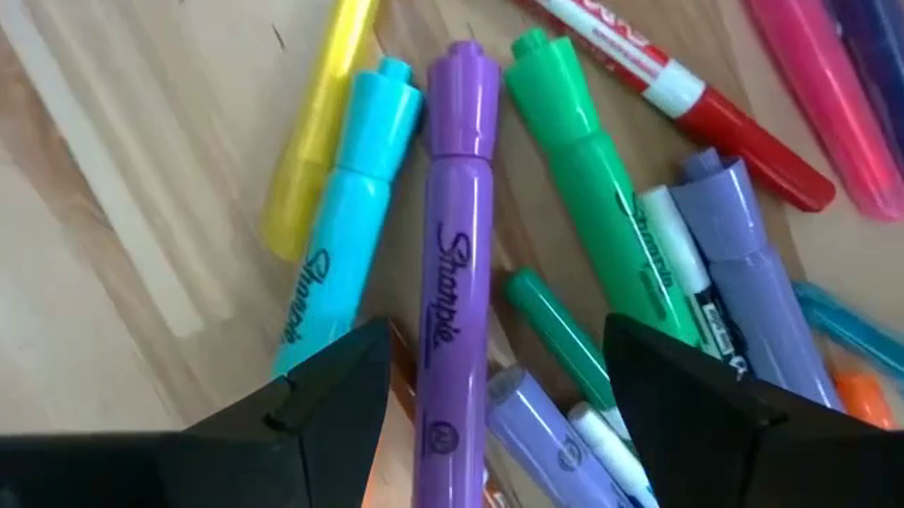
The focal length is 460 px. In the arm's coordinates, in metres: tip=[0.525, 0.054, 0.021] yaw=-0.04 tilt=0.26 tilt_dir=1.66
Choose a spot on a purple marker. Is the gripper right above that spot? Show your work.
Purple marker: at (455, 239)
Where the gripper would land: (500, 313)
Gap right in the image ≈ -0.011 m
Gap up in the image ≈ 0.022 m
Image right, in the arm's axes = (cos(yaw), sin(yaw)) = (cos(-0.04), sin(-0.04)) = (0.999, -0.040)
Image up, in the arm's axes = (-sin(yaw), cos(yaw)) = (0.040, 0.999)
Move = gap right * image right + gap up * image up = -0.011 * (0.999, -0.040) + 0.022 * (0.040, 0.999) = (-0.010, 0.022) m
Goal = tip + move = (0.525, 0.054) + (-0.010, 0.022) = (0.515, 0.076) m
Distance to move = sqrt((-0.010)^2 + 0.022^2) = 0.024 m
Lined up (within 0.02 m)? 0.024 >= 0.02, so no
